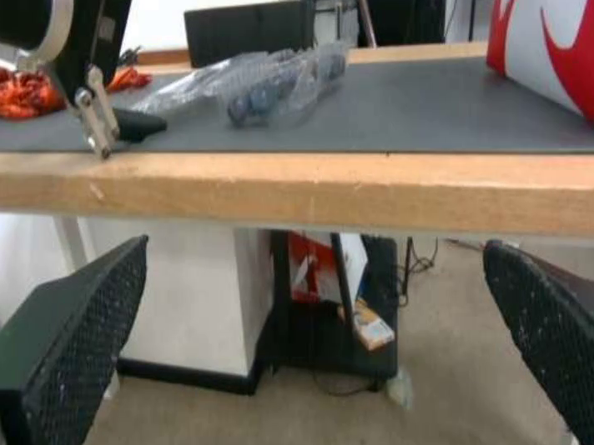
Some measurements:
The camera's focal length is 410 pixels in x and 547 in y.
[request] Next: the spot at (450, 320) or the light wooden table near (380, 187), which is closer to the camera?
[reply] the light wooden table near (380, 187)
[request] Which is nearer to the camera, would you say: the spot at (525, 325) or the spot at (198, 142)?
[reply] the spot at (525, 325)
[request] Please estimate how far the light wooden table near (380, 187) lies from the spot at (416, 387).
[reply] about 109.1 centimeters
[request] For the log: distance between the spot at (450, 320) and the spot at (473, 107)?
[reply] about 120.1 centimeters
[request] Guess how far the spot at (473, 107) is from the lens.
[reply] about 35.9 centimeters
